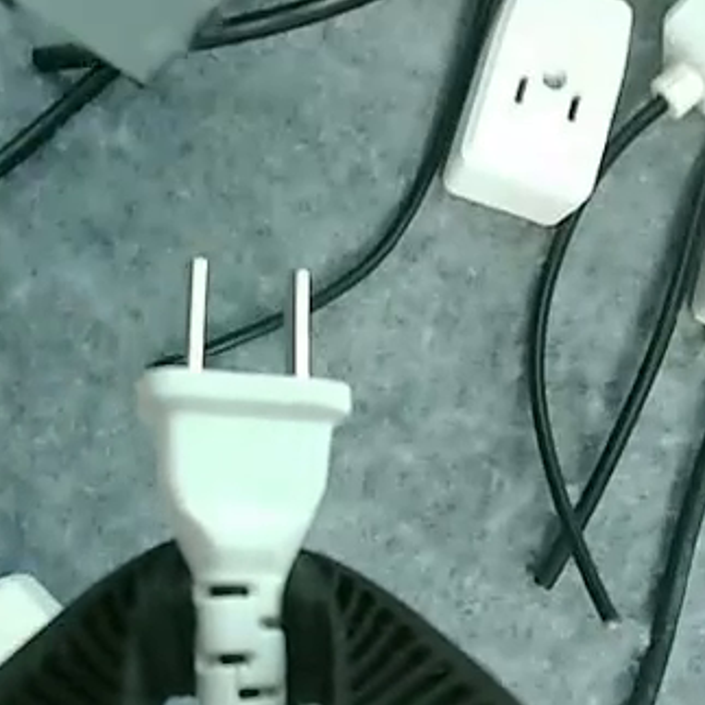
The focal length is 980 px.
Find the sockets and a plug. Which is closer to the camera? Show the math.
Sockets: pixel (540, 88), depth ≈ 20.8 cm
Plug: pixel (245, 446), depth ≈ 11.4 cm
Comparison: 11.4 < 20.8
Answer: plug
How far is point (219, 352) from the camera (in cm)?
21.1
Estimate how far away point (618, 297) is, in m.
0.225
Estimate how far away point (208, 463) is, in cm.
11.3
